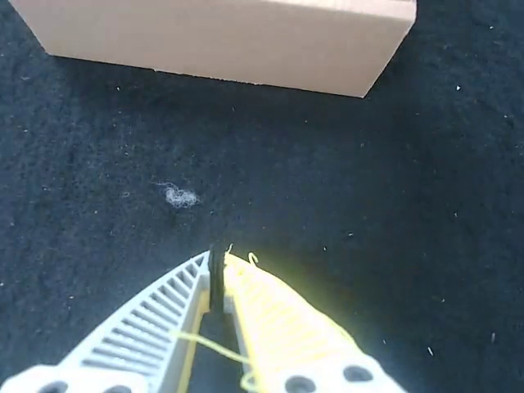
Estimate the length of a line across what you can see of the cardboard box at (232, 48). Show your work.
Actual size: about 17.1 cm
Endpoints: (44, 48), (397, 48)
Size in pixels = 397 - 44 = 353 px
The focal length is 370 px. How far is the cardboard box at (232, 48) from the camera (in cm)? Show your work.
Depth = focal length * actual size / size in pixels = 370 * 17.1 / 353 = 17.9 cm
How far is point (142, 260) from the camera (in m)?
0.169
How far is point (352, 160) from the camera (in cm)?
18.7
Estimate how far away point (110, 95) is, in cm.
19.2
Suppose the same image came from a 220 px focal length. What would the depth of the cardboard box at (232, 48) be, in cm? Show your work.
Depth = focal length * actual size / size in pixels = 220 * 17.1 / 353 = 10.7 cm
